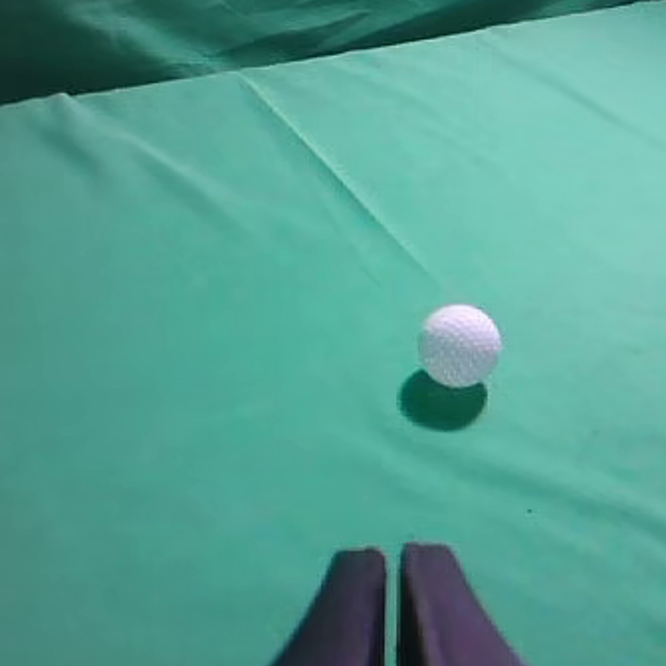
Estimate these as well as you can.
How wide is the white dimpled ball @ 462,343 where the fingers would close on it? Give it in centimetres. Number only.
3.6
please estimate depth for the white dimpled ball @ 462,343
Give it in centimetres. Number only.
44.2
